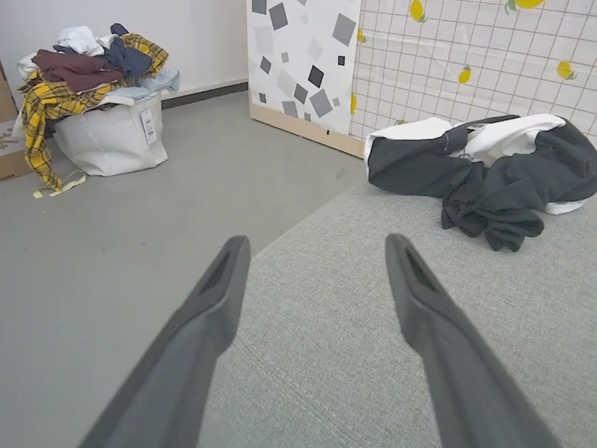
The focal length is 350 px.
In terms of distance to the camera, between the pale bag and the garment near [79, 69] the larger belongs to the pale bag.
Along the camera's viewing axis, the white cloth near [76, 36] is 968 millimetres out.
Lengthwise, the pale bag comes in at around 319 millimetres.
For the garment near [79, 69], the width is 98 millimetres.
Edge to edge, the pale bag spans 213 millimetres.
